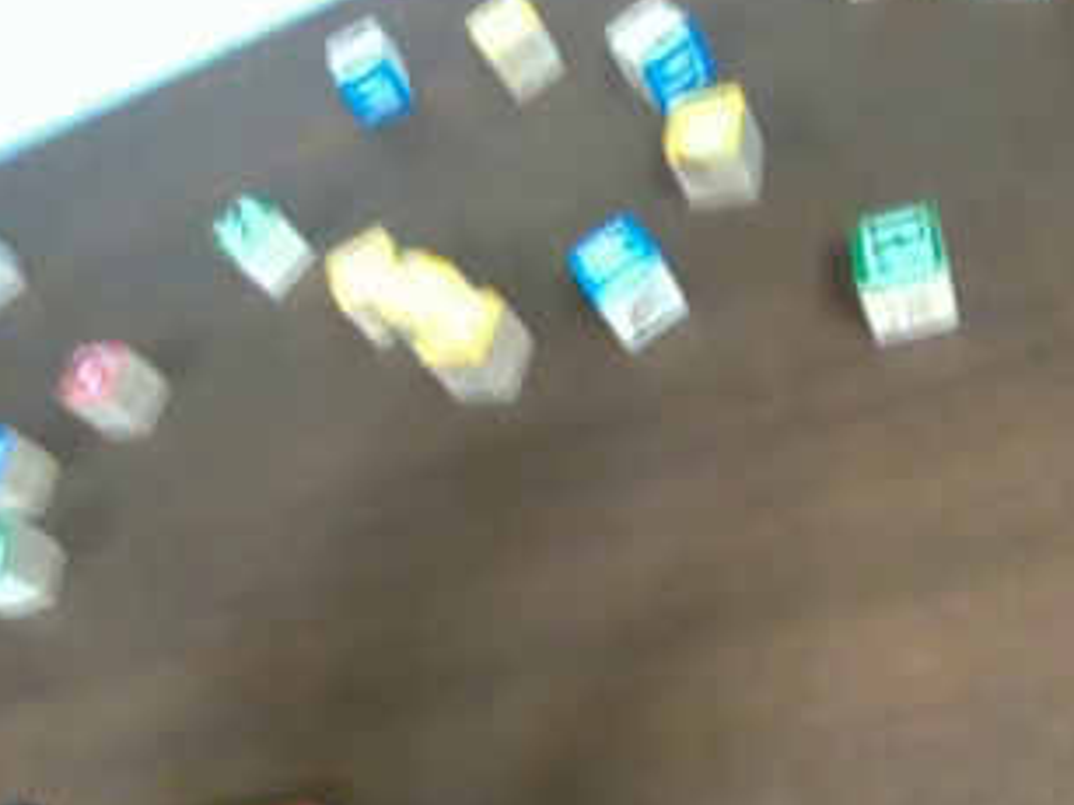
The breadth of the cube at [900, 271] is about 1.2 in.
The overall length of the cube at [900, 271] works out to 1.8 in.
